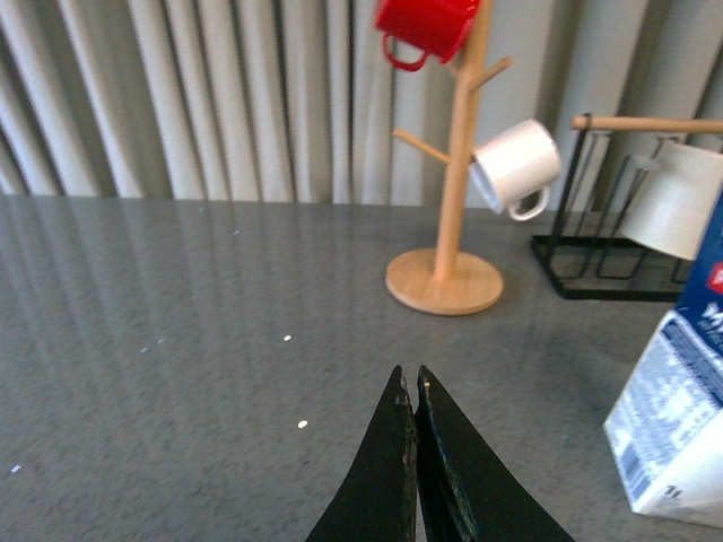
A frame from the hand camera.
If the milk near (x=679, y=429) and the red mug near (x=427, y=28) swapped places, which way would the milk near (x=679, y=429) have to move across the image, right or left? left
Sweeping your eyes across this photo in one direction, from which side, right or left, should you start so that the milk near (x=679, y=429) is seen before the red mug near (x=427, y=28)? right
